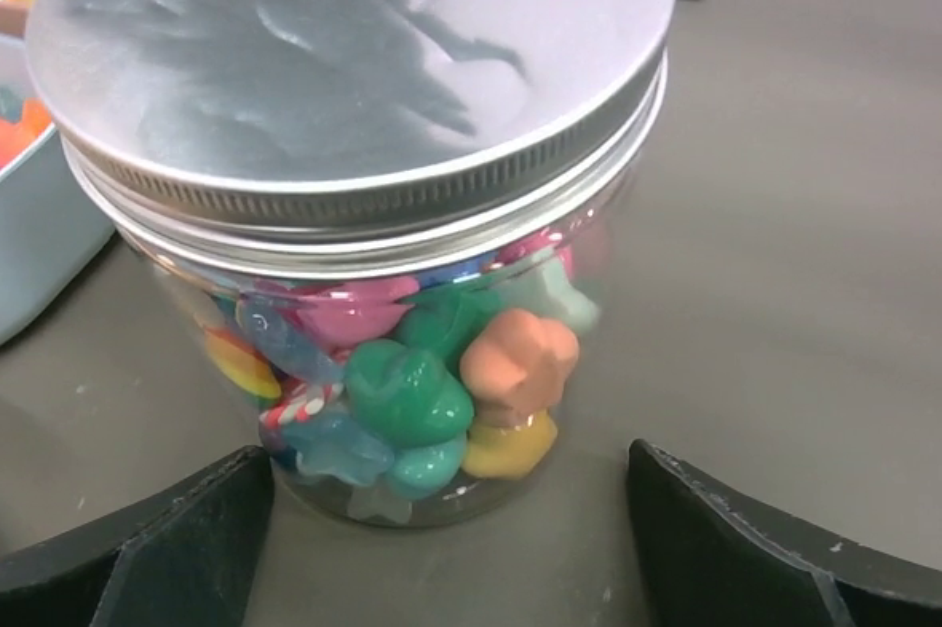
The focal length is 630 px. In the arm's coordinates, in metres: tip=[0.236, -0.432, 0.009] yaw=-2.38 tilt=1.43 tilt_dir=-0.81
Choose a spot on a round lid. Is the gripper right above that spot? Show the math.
Round lid: pixel (277, 114)
Going straight down, the gripper lands at: (446, 459)
Error right in the picture ≈ -0.016 m
Error up in the picture ≈ 0.004 m
Picture right, in the arm's axes = (cos(yaw), sin(yaw)) = (cos(-2.38), sin(-2.38)) = (-0.724, -0.690)
Picture up, in the arm's axes = (-sin(yaw), cos(yaw)) = (0.690, -0.724)
Move = error right × picture right + error up × picture up = -0.016 × (-0.724, -0.690) + 0.004 × (0.690, -0.724) = (0.014, 0.008) m
New position = tip + move = (0.236, -0.432) + (0.014, 0.008) = (0.250, -0.424) m
Length of the move = √(0.014² + 0.008²) = 0.016 m
Lined up (within 0.02 m)? 0.016 < 0.02, so yes
